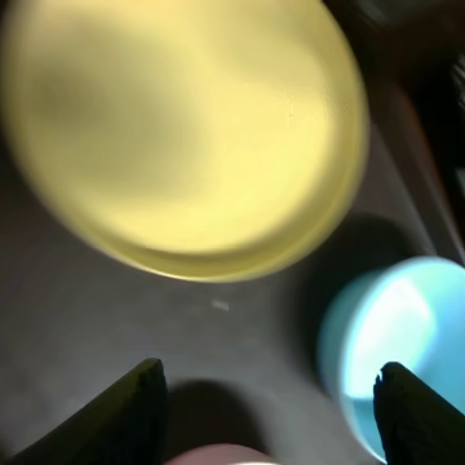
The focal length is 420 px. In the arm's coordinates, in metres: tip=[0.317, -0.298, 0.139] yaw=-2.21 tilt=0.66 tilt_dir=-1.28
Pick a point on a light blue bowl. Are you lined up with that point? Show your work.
Light blue bowl: at (412, 317)
Spot straight below the gripper: (159, 308)
Offset right in the picture ≈ 0.168 m
Offset up in the picture ≈ -0.012 m
Picture right, in the arm's axes = (cos(yaw), sin(yaw)) = (cos(-2.21), sin(-2.21)) = (-0.597, -0.803)
Picture up, in the arm's axes = (-sin(yaw), cos(yaw)) = (0.803, -0.597)
Move = offset right × picture right + offset up × picture up = 0.168 × (-0.597, -0.803) + (-0.012) × (0.803, -0.597) = (-0.110, -0.128) m
Target = tip + move = (0.317, -0.298) + (-0.110, -0.128) = (0.207, -0.426) m
Distance to move = √((-0.110)² + (-0.128)²) = 0.169 m
Lined up (within 0.02 m)? 0.169 ≥ 0.02, so no
